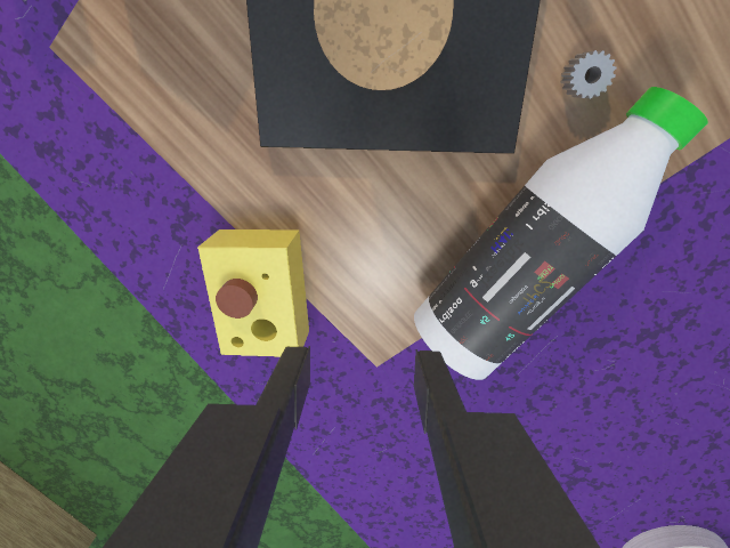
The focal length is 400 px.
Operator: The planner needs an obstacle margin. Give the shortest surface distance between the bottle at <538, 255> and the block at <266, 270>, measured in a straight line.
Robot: 75 millimeters
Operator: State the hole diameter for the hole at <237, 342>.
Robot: 9 millimeters
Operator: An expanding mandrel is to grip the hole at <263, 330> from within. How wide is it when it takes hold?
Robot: 17 millimeters
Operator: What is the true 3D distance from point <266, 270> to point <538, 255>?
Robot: 150 millimeters
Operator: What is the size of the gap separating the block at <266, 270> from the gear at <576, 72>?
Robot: 170 millimeters
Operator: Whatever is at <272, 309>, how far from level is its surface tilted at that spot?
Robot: 0 deg
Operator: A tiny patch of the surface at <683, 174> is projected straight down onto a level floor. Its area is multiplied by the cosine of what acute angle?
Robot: 2 deg
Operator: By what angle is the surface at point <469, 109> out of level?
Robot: 0 deg
